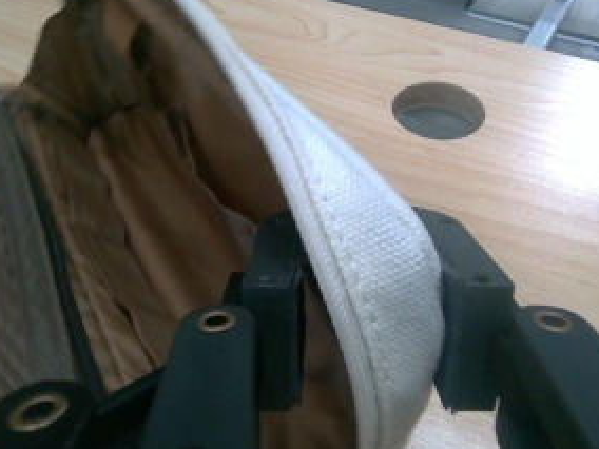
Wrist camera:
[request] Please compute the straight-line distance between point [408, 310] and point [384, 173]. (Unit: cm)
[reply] Close to 15.2 cm.
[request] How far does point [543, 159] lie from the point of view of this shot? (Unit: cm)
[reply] Depth: 22.0 cm.
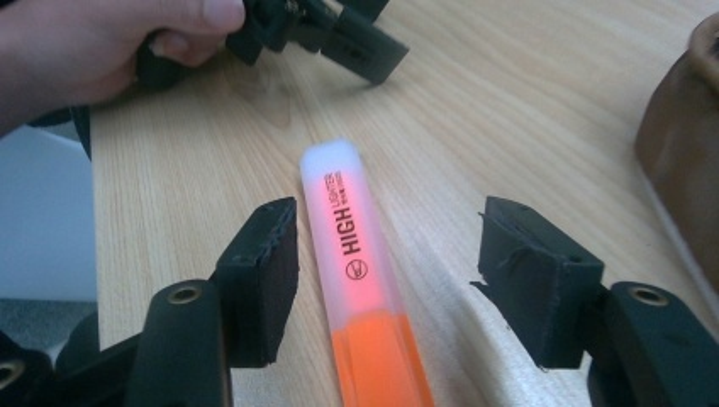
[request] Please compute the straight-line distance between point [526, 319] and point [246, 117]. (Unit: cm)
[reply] Close to 17.1 cm.
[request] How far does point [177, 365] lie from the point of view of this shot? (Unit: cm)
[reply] Depth: 5.1 cm.
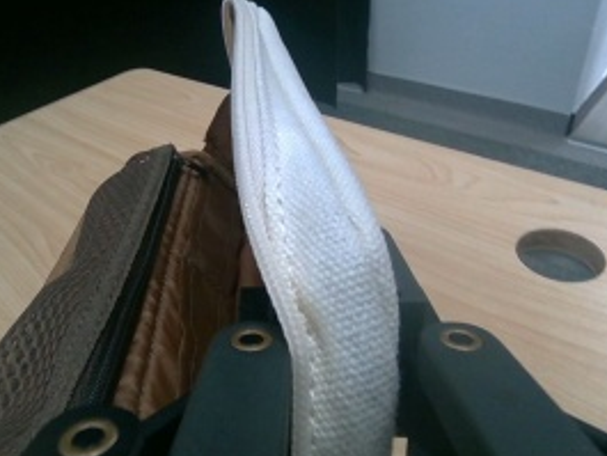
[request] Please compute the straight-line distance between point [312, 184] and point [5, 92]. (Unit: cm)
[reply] Close to 74.9 cm.
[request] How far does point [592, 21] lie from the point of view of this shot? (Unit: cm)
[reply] Depth: 145.0 cm.
